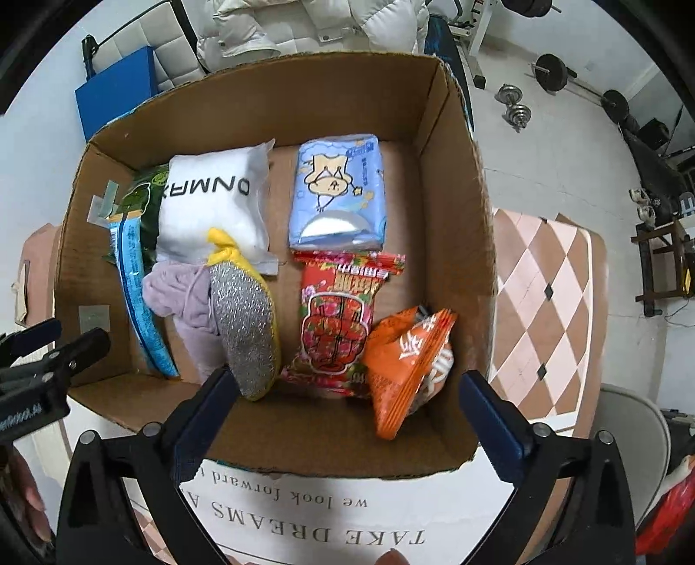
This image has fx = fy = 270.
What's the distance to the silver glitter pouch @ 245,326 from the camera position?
17.5 centimetres
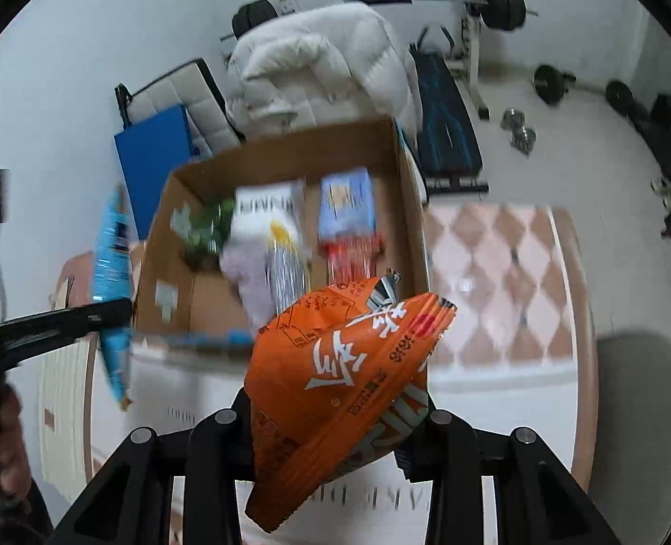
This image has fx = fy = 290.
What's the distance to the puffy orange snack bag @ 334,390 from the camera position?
6.9 centimetres
